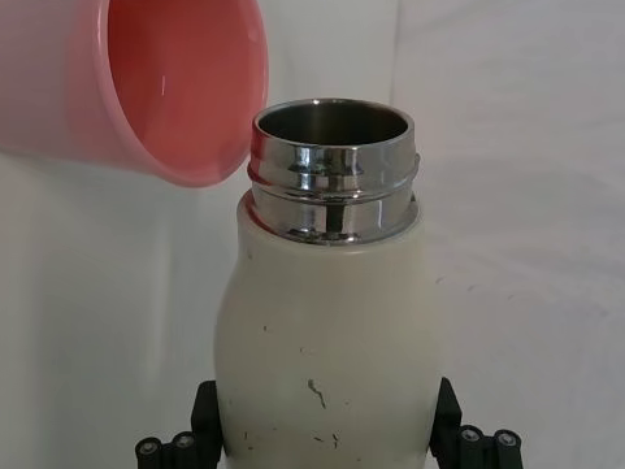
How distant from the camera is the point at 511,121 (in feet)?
1.57

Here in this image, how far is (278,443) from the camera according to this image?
5.47 inches

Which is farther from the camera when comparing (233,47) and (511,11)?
(511,11)

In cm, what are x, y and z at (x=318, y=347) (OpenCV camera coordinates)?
(0.2, 2.8, 12.6)

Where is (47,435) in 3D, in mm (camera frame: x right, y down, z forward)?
(-102, 77, 194)

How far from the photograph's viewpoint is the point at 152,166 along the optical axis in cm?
11.9

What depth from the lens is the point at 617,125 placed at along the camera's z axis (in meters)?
0.44

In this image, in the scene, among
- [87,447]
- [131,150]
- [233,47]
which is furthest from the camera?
[87,447]

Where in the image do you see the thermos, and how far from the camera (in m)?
(324, 364), 0.127 m

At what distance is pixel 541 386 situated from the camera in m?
0.46

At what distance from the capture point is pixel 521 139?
47.3cm

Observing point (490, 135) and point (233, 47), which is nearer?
point (233, 47)

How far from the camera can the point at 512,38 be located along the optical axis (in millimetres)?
477

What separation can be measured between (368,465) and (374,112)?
0.10 metres

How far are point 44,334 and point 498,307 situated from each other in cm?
40.2

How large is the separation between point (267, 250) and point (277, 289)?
10 mm

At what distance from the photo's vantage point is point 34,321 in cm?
18.5

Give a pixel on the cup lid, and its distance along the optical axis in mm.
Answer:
[104,52], 107 mm

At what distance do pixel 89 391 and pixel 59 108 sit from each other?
134 mm
